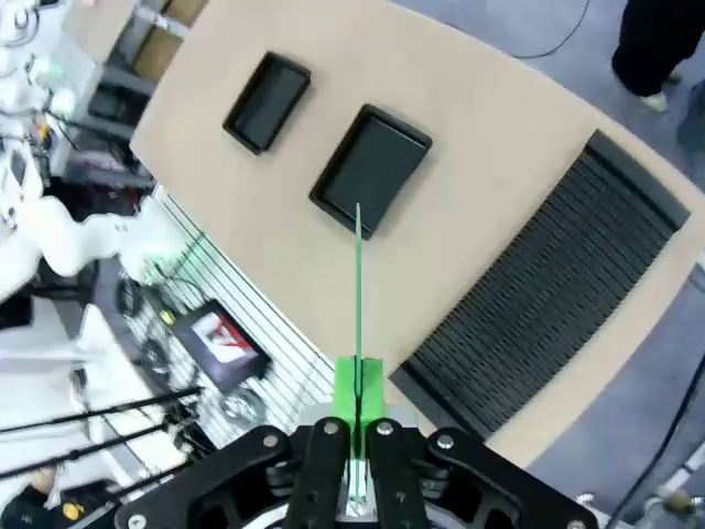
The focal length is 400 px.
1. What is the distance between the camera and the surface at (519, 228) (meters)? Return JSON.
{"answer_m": 0.539}
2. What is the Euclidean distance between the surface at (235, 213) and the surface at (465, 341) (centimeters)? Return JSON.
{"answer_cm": 51.2}
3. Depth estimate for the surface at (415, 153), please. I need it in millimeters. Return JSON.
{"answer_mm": 604}
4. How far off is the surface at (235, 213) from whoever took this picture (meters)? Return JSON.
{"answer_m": 0.774}
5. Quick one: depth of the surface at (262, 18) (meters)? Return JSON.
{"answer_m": 0.740}
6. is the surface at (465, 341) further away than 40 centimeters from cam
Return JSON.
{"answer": true}
